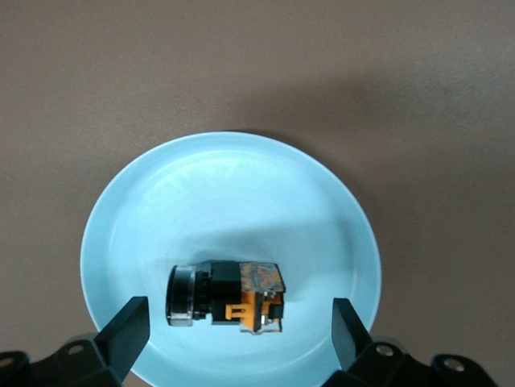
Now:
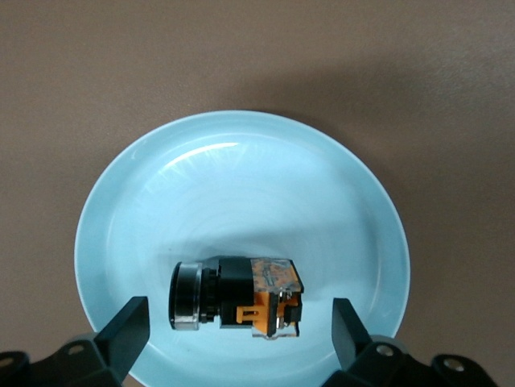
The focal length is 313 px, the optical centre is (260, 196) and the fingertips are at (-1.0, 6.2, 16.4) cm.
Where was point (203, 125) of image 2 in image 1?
[198, 143]
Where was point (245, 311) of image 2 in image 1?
[233, 308]
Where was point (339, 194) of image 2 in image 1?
[318, 205]
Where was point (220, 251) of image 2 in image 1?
[213, 255]
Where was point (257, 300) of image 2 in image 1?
[244, 299]
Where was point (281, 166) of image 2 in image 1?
[267, 179]
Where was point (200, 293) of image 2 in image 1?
[194, 293]
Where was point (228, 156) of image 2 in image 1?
[220, 170]
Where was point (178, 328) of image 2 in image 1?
[174, 324]
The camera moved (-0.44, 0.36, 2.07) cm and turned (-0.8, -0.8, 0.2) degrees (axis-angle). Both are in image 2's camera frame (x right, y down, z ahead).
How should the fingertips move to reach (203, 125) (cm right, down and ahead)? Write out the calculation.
Same point in image 1: (198, 143)
Lens distortion: small
With the camera's turn undone = (198, 143) rotated by (0.8, 0.8, -0.2) degrees = (202, 139)
Parallax in y = 139 - 125 = 14 px
Pixels from centre = 139 - 196 = -57 px
Depth = (focal length * move down - pixels from centre * move ahead) / parallax = (313 * 0.36 - (-57) * 2.07) / 14 = (112.68 - (-117.99)) / 14 = 230.67 / 14 = 16.5 cm
Right of the camera = (x - centre x) * depth / focal length = (203 - 260) * 16.5 / 313 = -3.0 cm
Down from the camera = (y - centre y) * depth / focal length = (125 - 196) * 16.5 / 313 = -3.7 cm
Offset = (right, down, depth) - fingertips = (-3.0, -3.7, 16.5) - (-1.0, 6.2, 16.4) = (-2.0, -9.9, 0.1) cm
Between the fingers? no
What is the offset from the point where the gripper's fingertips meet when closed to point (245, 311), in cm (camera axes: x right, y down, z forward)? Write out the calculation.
Same point in image 1: (233, 308)
Lens distortion: small
With the camera's turn undone = (233, 308) rotated by (0.8, 0.8, -0.2) degrees = (238, 303)
Parallax in y = 303 - 311 = -8 px, too small to triangulate
Estimated depth ≈ 15.5 cm
Right of the camera = (x - centre x) * depth / focal length = (245 - 260) * 15.5 / 313 = -0.7 cm
Down from the camera = (y - centre y) * depth / focal length = (311 - 196) * 15.5 / 313 = 5.7 cm
Offset = (right, down, depth) - fingertips = (-0.7, 5.7, 15.5) - (-1.0, 6.2, 16.4) = (0.3, -0.5, -0.9) cm
Between the fingers? yes
